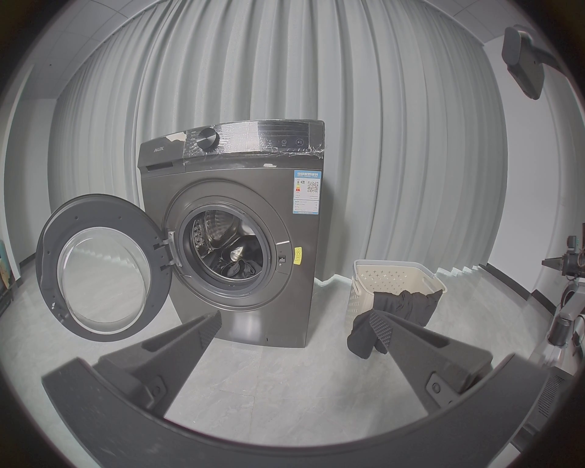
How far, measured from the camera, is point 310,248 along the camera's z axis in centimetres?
44.3

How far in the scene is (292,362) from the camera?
554 mm

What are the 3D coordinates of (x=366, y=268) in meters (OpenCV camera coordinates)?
(0.358, 0.169, 0.708)

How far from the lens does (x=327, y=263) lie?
1.049 meters

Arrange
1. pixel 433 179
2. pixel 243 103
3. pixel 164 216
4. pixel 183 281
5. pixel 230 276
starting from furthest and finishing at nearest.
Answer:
1. pixel 433 179
2. pixel 243 103
3. pixel 230 276
4. pixel 183 281
5. pixel 164 216

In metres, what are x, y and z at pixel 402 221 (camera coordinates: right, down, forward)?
(0.786, -0.084, 0.989)

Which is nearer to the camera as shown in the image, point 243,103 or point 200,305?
point 200,305

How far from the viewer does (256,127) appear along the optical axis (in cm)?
34.5

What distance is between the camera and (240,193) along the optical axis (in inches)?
16.00

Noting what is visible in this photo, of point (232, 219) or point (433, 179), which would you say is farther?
point (433, 179)

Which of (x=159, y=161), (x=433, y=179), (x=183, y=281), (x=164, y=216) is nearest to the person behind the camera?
(x=159, y=161)

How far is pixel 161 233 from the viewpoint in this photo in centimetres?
43.4

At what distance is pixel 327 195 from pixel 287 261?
1.942 ft

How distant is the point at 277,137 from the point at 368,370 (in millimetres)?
891

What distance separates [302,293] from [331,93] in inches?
41.52

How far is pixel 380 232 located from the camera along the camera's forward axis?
39.63 inches

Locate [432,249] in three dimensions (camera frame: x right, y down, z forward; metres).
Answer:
(1.189, 0.139, 1.065)

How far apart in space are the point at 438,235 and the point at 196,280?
1.643 meters

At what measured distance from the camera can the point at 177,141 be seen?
35.4cm

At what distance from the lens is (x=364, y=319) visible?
0.483m

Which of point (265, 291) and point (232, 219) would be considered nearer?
point (265, 291)

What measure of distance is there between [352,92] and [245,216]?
102.4cm

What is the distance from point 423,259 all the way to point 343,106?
1.240m
